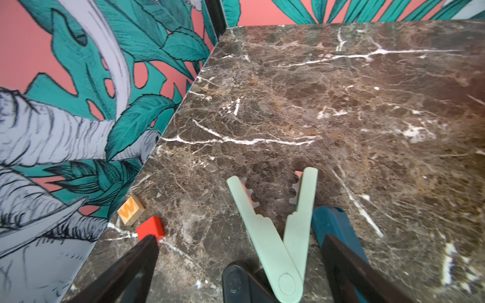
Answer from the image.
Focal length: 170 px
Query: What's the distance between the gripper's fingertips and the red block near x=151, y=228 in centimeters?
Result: 20.2
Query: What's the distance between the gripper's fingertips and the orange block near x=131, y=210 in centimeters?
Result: 24.1
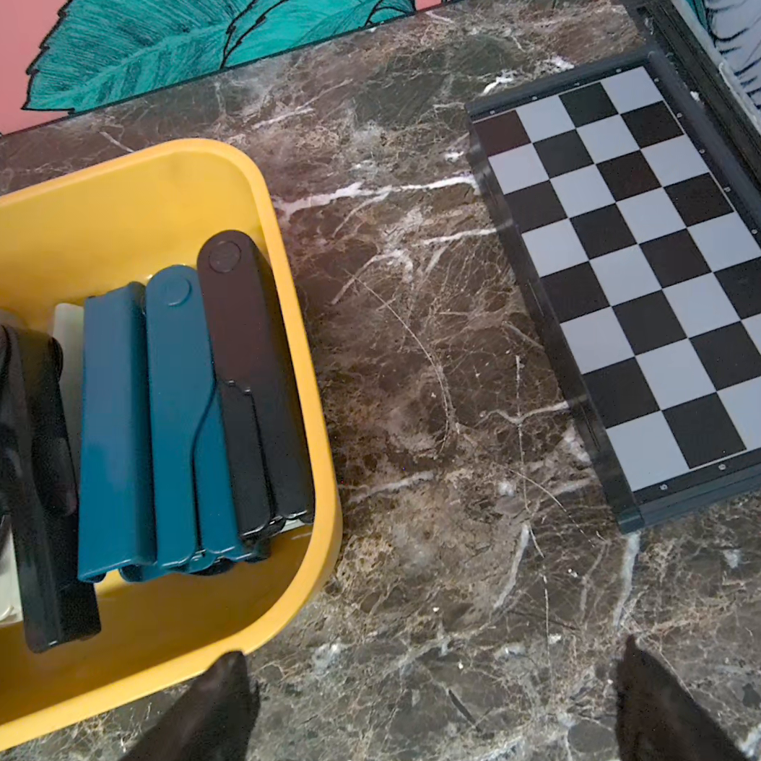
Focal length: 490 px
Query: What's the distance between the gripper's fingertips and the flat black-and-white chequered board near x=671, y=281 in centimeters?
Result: 22.5
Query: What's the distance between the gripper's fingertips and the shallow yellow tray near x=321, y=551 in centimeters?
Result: 9.8
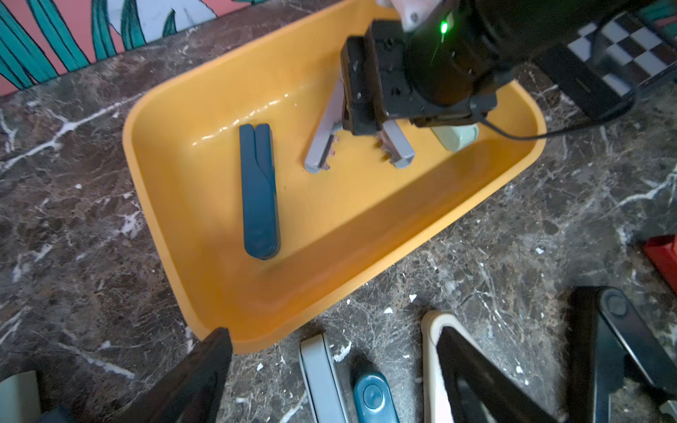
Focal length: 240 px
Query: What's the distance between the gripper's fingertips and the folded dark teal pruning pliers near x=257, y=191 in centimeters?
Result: 18.1
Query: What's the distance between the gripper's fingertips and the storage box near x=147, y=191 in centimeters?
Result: 19.6
